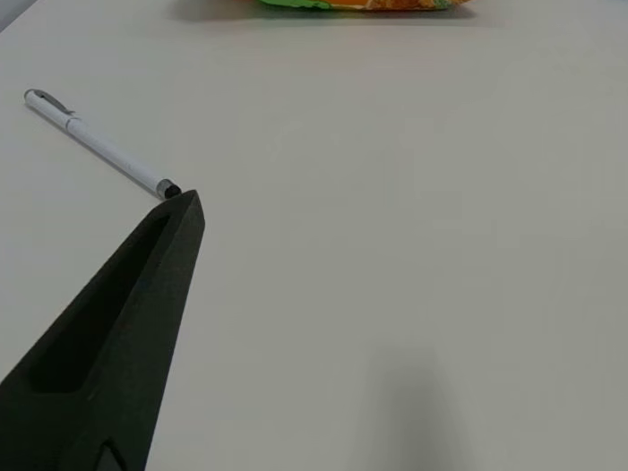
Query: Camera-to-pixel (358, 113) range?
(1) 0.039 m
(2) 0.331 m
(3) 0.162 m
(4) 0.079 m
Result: 2
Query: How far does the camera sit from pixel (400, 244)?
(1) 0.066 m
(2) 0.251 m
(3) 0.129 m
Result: 2
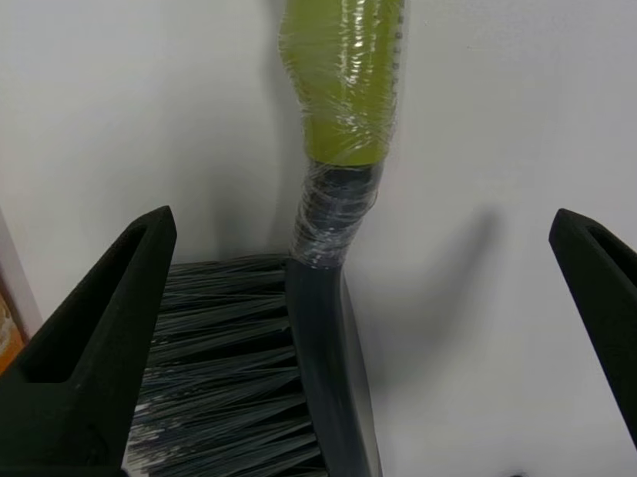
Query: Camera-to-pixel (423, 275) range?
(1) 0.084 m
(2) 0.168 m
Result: 2
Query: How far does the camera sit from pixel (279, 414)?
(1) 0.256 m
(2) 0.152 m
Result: 2
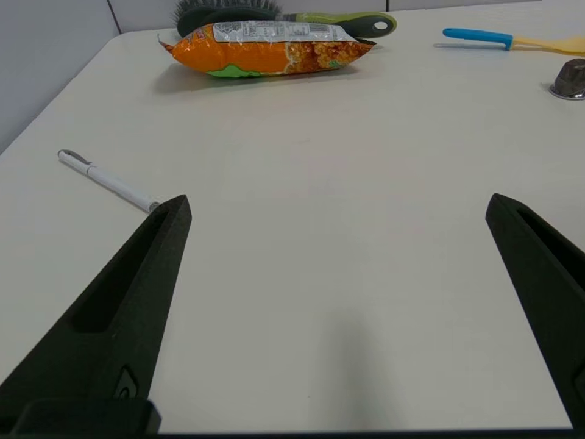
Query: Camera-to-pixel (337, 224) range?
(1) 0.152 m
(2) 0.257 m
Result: 2
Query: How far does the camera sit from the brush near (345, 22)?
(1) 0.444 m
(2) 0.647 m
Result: 1
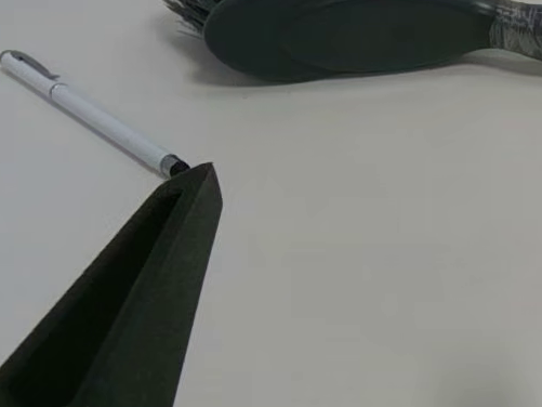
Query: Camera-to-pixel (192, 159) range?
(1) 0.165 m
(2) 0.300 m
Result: 2
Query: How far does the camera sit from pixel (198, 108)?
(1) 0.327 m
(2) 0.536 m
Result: 1
